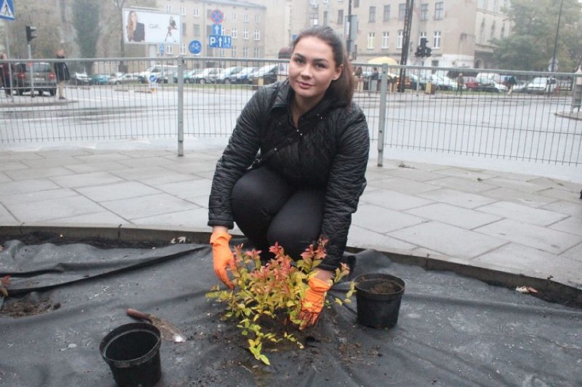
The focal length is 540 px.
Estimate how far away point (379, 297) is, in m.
2.686
